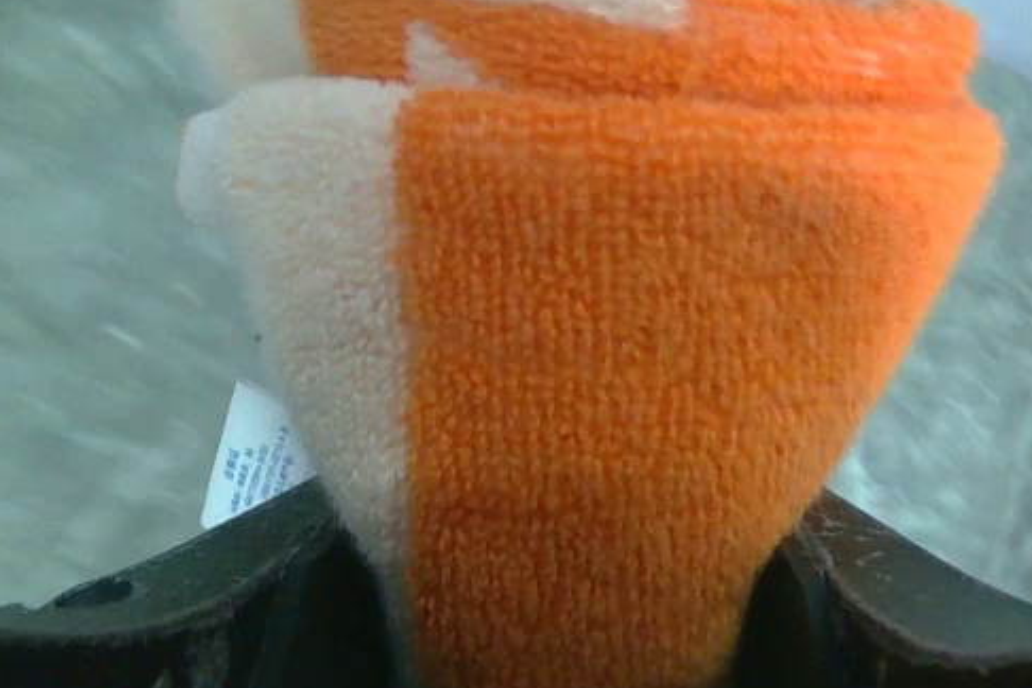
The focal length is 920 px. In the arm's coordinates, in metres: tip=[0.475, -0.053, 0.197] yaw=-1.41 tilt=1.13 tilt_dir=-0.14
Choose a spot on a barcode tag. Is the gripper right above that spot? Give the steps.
Barcode tag: pixel (262, 461)
Going straight down, the gripper lands at: (298, 440)
Error right in the picture ≈ -0.011 m
Error up in the picture ≈ -0.007 m
Picture right, in the arm's axes = (cos(yaw), sin(yaw)) = (cos(-1.41), sin(-1.41)) = (0.160, -0.987)
Picture up, in the arm's axes = (-sin(yaw), cos(yaw)) = (0.987, 0.160)
Move = error right · picture right + error up · picture up = -0.011 · (0.160, -0.987) + (-0.007) · (0.987, 0.160) = (-0.009, 0.010) m
Goal = tip + move = (0.475, -0.053) + (-0.009, 0.010) = (0.466, -0.043) m
Length of the move = √((-0.009)² + 0.010²) = 0.013 m
Lined up (within 0.02 m)? 0.013 < 0.02, so yes
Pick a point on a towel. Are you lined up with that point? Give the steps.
Towel: pixel (587, 168)
Going straight down, the gripper lands at: (298, 440)
Error right in the picture ≈ -0.039 m (measured in the arm's xy plane; from this camera angle, the point appears right of the landing spot)
Error up in the picture ≈ 0.017 m
Picture right, in the arm's axes = (cos(yaw), sin(yaw)) = (cos(-1.41), sin(-1.41)) = (0.160, -0.987)
Picture up, in the arm's axes = (-sin(yaw), cos(yaw)) = (0.987, 0.160)
Move = error right · picture right + error up · picture up = -0.039 · (0.160, -0.987) + 0.017 · (0.987, 0.160) = (0.011, 0.041) m
Goal = tip + move = (0.475, -0.053) + (0.011, 0.041) = (0.486, -0.012) m
Length of the move = √(0.011² + 0.041²) = 0.042 m
Lined up (within 0.02 m)? 0.042 ≥ 0.02, so no
